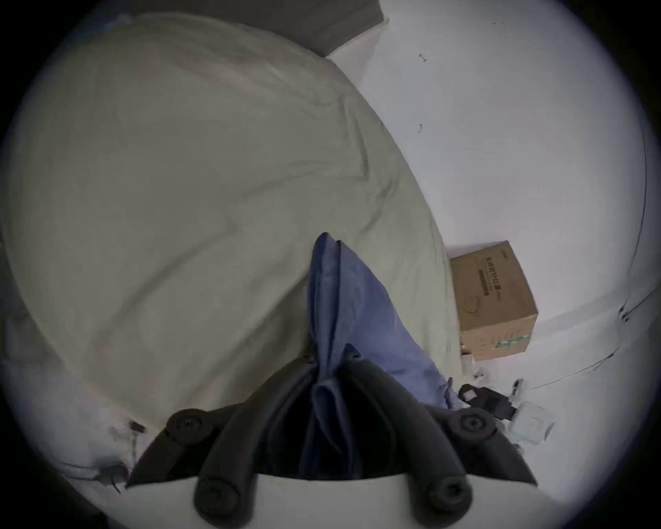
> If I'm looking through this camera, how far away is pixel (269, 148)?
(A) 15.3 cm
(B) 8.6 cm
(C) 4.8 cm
A
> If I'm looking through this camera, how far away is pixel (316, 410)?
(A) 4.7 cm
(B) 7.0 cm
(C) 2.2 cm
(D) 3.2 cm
B
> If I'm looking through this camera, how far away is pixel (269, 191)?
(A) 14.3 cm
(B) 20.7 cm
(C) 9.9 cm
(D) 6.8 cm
A
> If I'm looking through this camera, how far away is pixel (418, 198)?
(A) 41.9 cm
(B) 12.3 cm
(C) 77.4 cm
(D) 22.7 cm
C
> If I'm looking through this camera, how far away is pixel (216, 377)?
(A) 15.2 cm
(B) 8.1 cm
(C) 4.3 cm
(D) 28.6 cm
B
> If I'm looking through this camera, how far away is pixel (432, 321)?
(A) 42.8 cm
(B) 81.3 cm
A
